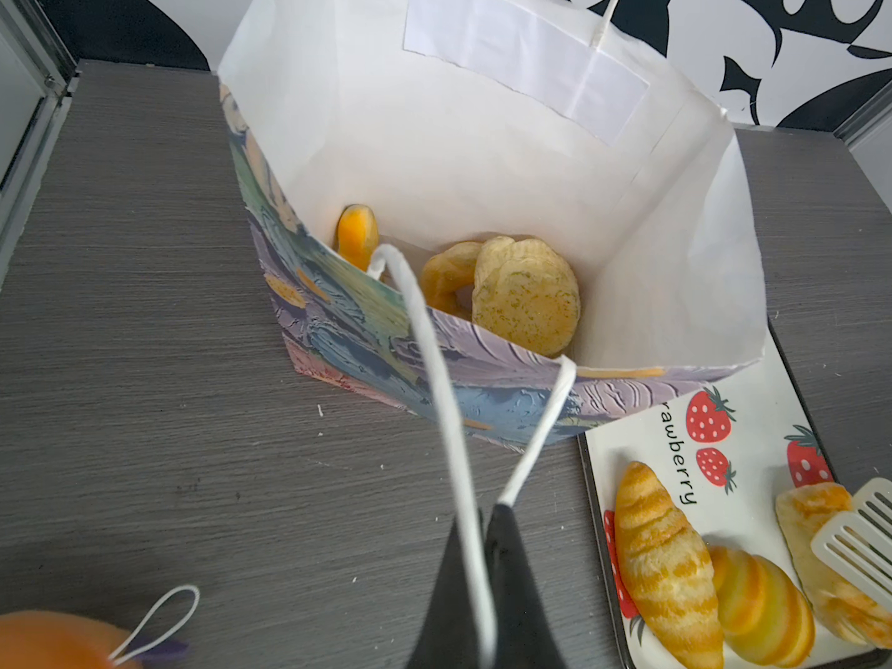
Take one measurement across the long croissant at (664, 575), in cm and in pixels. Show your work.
Physical size ≈ 6.7 cm
Opposite edges: (630, 593), (709, 554)
Apparent size = √((709 − 630)² + (593 − 554)²) = 88 px
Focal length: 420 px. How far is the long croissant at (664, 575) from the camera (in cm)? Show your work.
Distance from the camera = focal length × physical size ÷ apparent size = 420 × 6.7 ÷ 88 = 32.0 cm
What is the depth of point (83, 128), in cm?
42.4
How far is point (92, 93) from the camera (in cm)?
44.6
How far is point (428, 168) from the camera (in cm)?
30.6
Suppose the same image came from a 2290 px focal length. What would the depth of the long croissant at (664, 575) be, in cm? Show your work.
Distance from the camera = focal length × physical size ÷ apparent size = 2290 × 6.7 ÷ 88 = 174.4 cm
